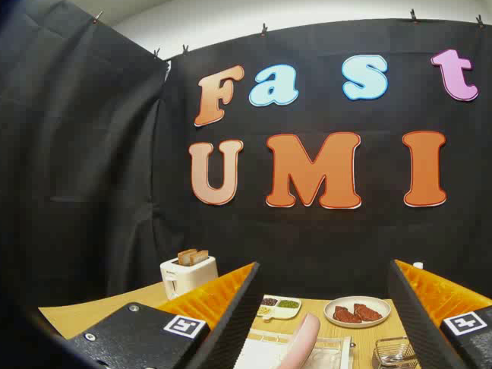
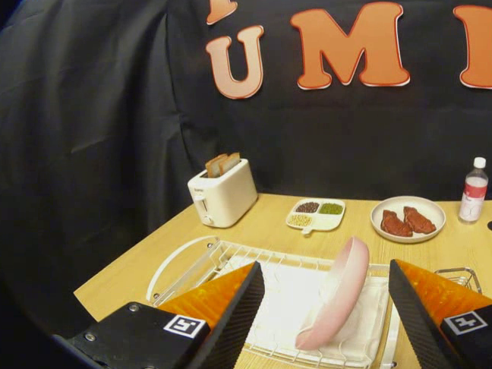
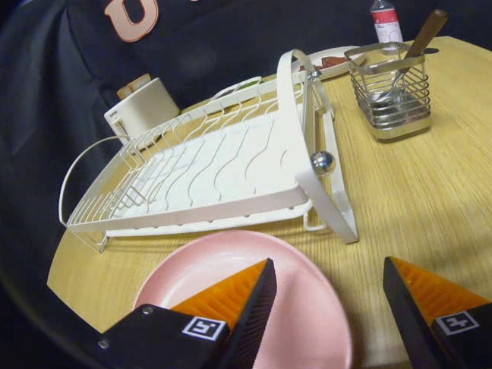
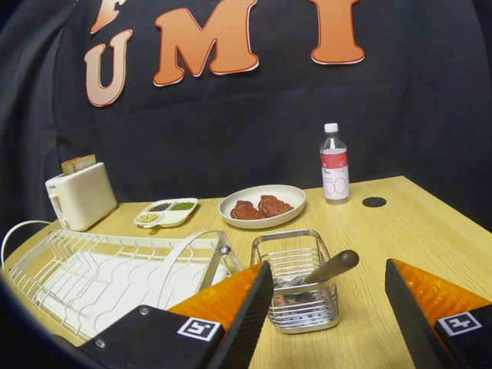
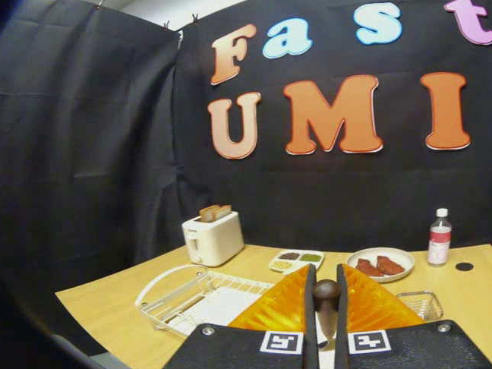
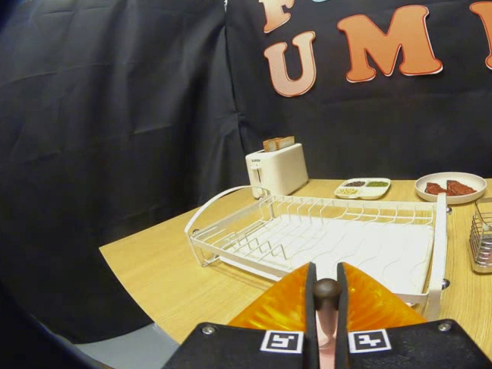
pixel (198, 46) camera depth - 109.7 centimeters
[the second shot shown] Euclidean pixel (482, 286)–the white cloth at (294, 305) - 35.5 centimeters
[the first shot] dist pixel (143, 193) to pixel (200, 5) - 167.1 centimeters
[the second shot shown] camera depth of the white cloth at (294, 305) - 39.4 centimeters
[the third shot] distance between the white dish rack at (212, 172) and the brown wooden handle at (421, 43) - 30.5 centimeters
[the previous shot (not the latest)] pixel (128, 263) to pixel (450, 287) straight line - 125.7 centimeters
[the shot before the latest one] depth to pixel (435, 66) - 54.6 centimeters
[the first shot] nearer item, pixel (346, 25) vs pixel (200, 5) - pixel (346, 25)
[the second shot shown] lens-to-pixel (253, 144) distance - 93.9 centimeters
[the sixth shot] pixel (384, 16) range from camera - 55.9 centimeters
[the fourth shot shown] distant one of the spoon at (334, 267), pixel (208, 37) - pixel (208, 37)
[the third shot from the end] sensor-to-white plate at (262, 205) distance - 53.9 centimeters
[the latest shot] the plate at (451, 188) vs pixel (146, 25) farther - pixel (146, 25)
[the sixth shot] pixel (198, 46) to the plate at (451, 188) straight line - 130.7 centimeters
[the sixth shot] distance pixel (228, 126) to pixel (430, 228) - 107.3 centimeters
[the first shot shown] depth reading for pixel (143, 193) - 117.3 centimeters
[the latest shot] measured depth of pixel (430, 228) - 33.3 centimeters
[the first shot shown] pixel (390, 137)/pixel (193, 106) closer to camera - pixel (390, 137)
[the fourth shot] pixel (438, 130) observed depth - 54.4 centimeters
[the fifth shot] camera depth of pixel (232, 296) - 55.0 centimeters
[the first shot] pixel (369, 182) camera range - 74.7 centimeters
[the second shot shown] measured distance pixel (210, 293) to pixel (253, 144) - 85.9 centimeters
